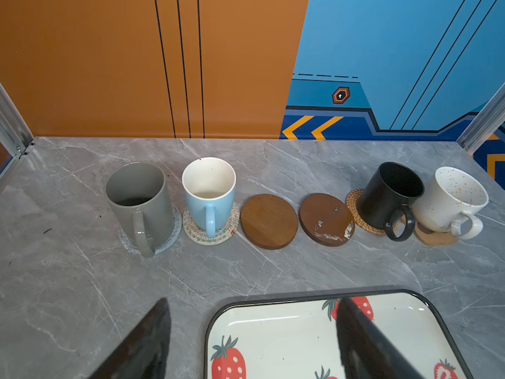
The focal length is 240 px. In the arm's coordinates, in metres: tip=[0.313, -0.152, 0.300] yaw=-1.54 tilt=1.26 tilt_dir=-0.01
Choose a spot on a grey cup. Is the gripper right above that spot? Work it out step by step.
Grey cup: at (137, 195)
Going straight down, the gripper lands: below the image
Error right in the image ≈ -0.156 m
Error up in the image ≈ 0.225 m
Image right, in the arm's axes = (cos(yaw), sin(yaw)) = (cos(-1.54), sin(-1.54)) = (0.031, -1.000)
Image up, in the arm's axes = (-sin(yaw), cos(yaw)) = (1.000, 0.031)
Move = error right · image right + error up · image up = -0.156 · (0.031, -1.000) + 0.225 · (1.000, 0.031) = (0.220, 0.163) m
Goal = tip + move = (0.313, -0.152) + (0.220, 0.163) = (0.533, 0.011) m
Length of the move = √(0.220² + 0.163²) = 0.274 m
Lined up (within 0.02 m)? 0.274 ≥ 0.02, so no
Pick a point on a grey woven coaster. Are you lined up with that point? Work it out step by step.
Grey woven coaster: at (178, 227)
Going straight down, the gripper lands: below the image
Error right in the image ≈ -0.095 m
Error up in the image ≈ 0.212 m
Image right, in the arm's axes = (cos(yaw), sin(yaw)) = (cos(-1.54), sin(-1.54)) = (0.031, -1.000)
Image up, in the arm's axes = (-sin(yaw), cos(yaw)) = (1.000, 0.031)
Move = error right · image right + error up · image up = -0.095 · (0.031, -1.000) + 0.212 · (1.000, 0.031) = (0.209, 0.102) m
Goal = tip + move = (0.313, -0.152) + (0.209, 0.102) = (0.522, -0.050) m
Length of the move = √(0.209² + 0.102²) = 0.233 m
Lined up (within 0.02 m)? 0.233 ≥ 0.02, so no
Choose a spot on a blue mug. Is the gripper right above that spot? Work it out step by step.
Blue mug: at (209, 177)
Going straight down, the gripper lands: below the image
Error right in the image ≈ -0.047 m
Error up in the image ≈ 0.263 m
Image right, in the arm's axes = (cos(yaw), sin(yaw)) = (cos(-1.54), sin(-1.54)) = (0.031, -1.000)
Image up, in the arm's axes = (-sin(yaw), cos(yaw)) = (1.000, 0.031)
Move = error right · image right + error up · image up = -0.047 · (0.031, -1.000) + 0.263 · (1.000, 0.031) = (0.262, 0.055) m
Goal = tip + move = (0.313, -0.152) + (0.262, 0.055) = (0.575, -0.097) m
Length of the move = √(0.262² + 0.055²) = 0.268 m
Lined up (within 0.02 m)? 0.268 ≥ 0.02, so no
